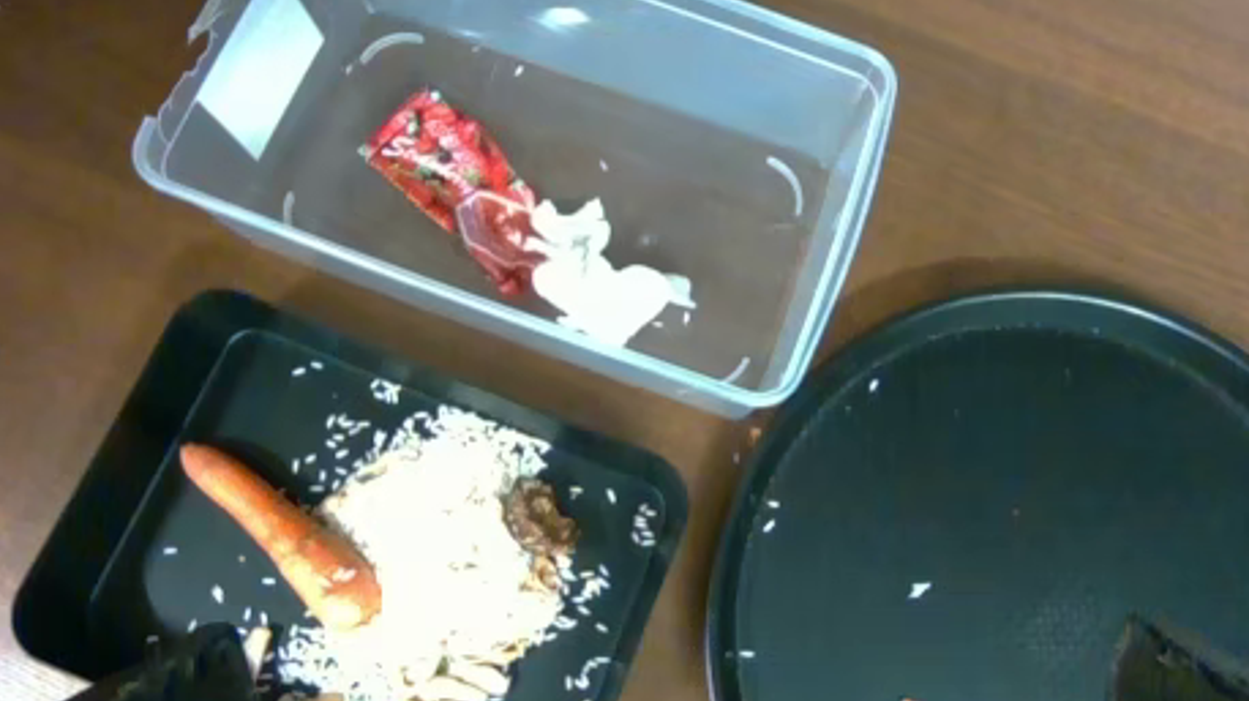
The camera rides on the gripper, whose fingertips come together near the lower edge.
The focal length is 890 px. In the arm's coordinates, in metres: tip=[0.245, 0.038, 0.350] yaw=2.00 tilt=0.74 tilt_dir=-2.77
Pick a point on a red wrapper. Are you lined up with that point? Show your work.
Red wrapper: pixel (437, 156)
Going straight down, the gripper lands at: (646, 624)
Gap right in the picture ≈ -0.120 m
Gap up in the picture ≈ 0.247 m
Picture right, in the arm's axes = (cos(yaw), sin(yaw)) = (cos(2.00), sin(2.00)) = (-0.416, 0.909)
Picture up, in the arm's axes = (-sin(yaw), cos(yaw)) = (-0.909, -0.416)
Move = gap right · picture right + gap up · picture up = -0.120 · (-0.416, 0.909) + 0.247 · (-0.909, -0.416) = (-0.175, -0.212) m
New position = tip + move = (0.245, 0.038) + (-0.175, -0.212) = (0.070, -0.174) m
Distance to move = √((-0.175)² + (-0.212)²) = 0.275 m
Lined up (within 0.02 m)? 0.275 ≥ 0.02, so no
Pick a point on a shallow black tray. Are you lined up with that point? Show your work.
Shallow black tray: pixel (118, 505)
Going straight down, the gripper lands at: (646, 624)
Gap right in the picture ≈ -0.260 m
Gap up in the picture ≈ 0.053 m
Picture right, in the arm's axes = (cos(yaw), sin(yaw)) = (cos(2.00), sin(2.00)) = (-0.416, 0.909)
Picture up, in the arm's axes = (-sin(yaw), cos(yaw)) = (-0.909, -0.416)
Move = gap right · picture right + gap up · picture up = -0.260 · (-0.416, 0.909) + 0.053 · (-0.909, -0.416) = (0.060, -0.258) m
New position = tip + move = (0.245, 0.038) + (0.060, -0.258) = (0.305, -0.220) m
Distance to move = √(0.060² + (-0.258)²) = 0.265 m
Lined up (within 0.02 m)? 0.265 ≥ 0.02, so no
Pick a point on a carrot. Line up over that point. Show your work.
Carrot: pixel (282, 527)
Going straight down, the gripper lands at: (646, 624)
Gap right in the picture ≈ -0.175 m
Gap up in the picture ≈ 0.043 m
Picture right, in the arm's axes = (cos(yaw), sin(yaw)) = (cos(2.00), sin(2.00)) = (-0.416, 0.909)
Picture up, in the arm's axes = (-sin(yaw), cos(yaw)) = (-0.909, -0.416)
Move = gap right · picture right + gap up · picture up = -0.175 · (-0.416, 0.909) + 0.043 · (-0.909, -0.416) = (0.034, -0.177) m
New position = tip + move = (0.245, 0.038) + (0.034, -0.177) = (0.279, -0.139) m
Distance to move = √(0.034² + (-0.177)²) = 0.180 m
Lined up to begin with (within 0.02 m)? 0.180 ≥ 0.02, so no
